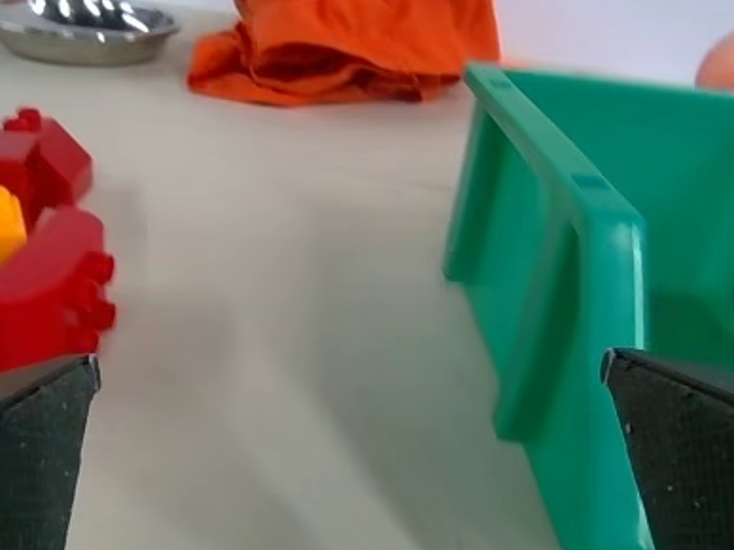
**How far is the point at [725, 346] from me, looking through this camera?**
29.6 cm

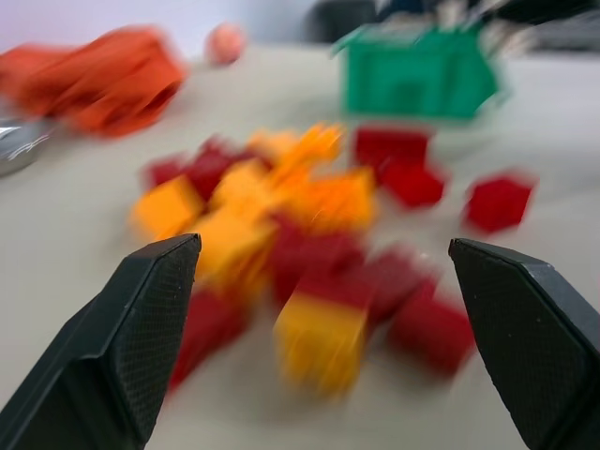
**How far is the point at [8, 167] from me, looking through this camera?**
35.3 cm

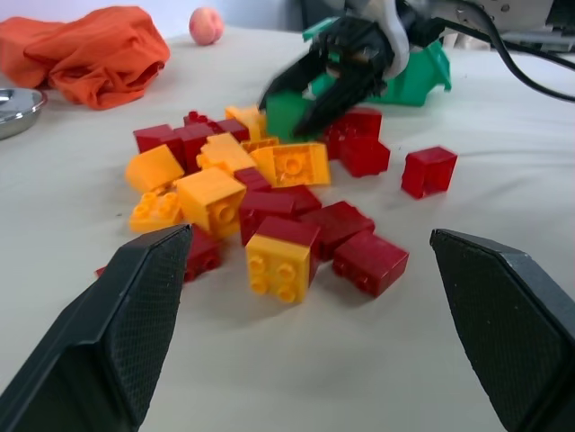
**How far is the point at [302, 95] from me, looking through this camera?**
31.5 cm

